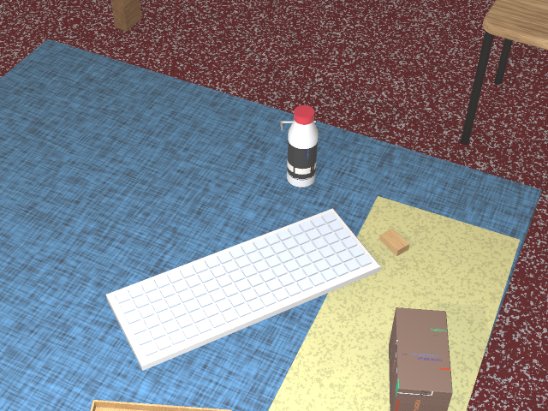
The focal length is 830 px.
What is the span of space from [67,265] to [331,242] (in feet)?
1.235

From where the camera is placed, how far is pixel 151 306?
3.608 feet

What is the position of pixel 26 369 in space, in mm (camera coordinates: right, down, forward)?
(-313, 207, 1043)

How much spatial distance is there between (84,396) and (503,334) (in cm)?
144.9

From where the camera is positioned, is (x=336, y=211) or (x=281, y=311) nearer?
(x=281, y=311)

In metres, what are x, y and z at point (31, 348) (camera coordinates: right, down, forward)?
(-0.314, 0.184, 1.067)

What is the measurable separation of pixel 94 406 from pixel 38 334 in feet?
0.480

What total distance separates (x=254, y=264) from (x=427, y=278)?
244 millimetres

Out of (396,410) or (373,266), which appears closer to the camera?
(396,410)

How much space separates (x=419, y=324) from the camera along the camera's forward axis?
1.001 metres

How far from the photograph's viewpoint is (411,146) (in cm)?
272.6

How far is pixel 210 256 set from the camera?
1.164 metres

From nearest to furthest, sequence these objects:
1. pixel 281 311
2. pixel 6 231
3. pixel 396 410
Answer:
1. pixel 396 410
2. pixel 281 311
3. pixel 6 231

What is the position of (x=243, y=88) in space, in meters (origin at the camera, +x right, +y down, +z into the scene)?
(-0.108, -0.416, 2.938)

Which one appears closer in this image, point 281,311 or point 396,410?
point 396,410

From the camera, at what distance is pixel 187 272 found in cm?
113.8

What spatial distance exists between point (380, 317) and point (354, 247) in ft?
0.382

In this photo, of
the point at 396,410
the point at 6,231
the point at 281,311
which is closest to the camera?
the point at 396,410

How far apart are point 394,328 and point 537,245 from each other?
1531 millimetres

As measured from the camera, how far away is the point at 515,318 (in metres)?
2.229

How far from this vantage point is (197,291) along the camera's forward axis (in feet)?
3.657

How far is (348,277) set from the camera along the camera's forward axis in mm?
1139

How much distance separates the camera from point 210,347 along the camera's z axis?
1.071 meters
